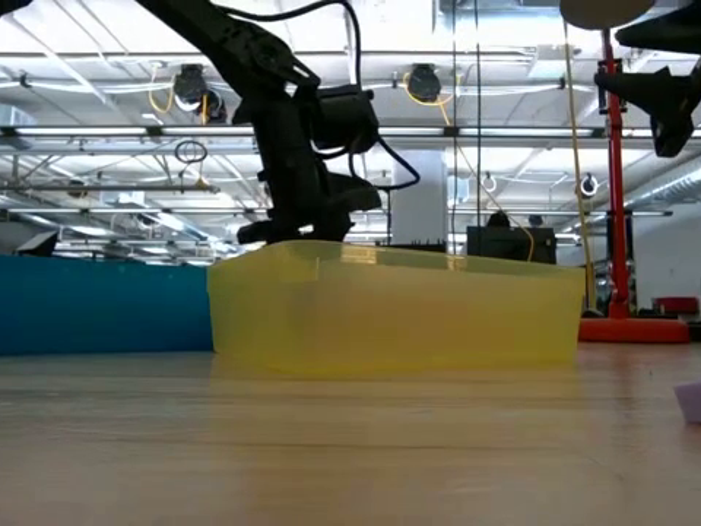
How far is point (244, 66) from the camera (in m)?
0.481
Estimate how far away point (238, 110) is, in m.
0.486
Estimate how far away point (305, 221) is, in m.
0.517
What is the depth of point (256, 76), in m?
0.485
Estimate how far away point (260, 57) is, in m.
0.480
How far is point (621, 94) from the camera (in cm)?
42.5
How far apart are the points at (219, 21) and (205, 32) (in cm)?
2.1
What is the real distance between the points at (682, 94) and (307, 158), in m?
0.354
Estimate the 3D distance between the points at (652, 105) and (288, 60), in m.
0.347
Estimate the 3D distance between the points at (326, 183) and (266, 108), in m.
0.097
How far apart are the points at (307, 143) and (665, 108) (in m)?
0.337
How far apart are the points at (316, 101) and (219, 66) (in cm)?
11.0
